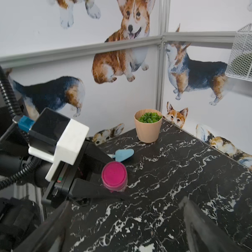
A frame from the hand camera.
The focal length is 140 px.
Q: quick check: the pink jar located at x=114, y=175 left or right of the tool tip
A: left
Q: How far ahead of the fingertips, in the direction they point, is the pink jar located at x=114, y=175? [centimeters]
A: 7 centimetres
